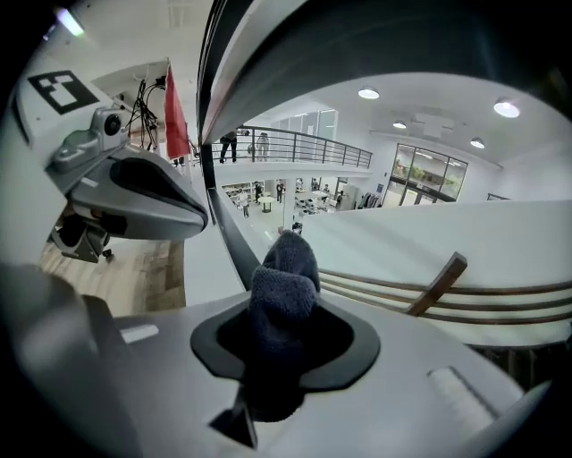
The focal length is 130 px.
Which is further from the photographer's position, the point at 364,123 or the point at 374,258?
the point at 364,123

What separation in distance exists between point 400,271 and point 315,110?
6.367 m

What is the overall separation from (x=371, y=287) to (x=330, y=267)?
0.731m

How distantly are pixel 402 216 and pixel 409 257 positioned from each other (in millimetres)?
424

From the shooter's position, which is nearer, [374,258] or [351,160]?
[374,258]

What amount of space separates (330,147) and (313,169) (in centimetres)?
151.3

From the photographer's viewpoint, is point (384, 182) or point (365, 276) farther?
point (384, 182)

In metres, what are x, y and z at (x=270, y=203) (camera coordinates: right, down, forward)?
(-1.062, -1.291, 7.770)

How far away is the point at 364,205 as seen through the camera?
22.771 feet

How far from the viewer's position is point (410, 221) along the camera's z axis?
1033 mm

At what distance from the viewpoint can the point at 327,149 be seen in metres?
4.717

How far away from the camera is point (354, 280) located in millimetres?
1696

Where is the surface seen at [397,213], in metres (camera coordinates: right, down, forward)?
(1.084, -0.123, 1.138)

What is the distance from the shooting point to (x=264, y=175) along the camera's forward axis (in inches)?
127.23

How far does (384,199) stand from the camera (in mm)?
6384

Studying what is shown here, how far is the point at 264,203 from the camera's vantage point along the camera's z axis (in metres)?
7.599

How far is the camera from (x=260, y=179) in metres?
3.237
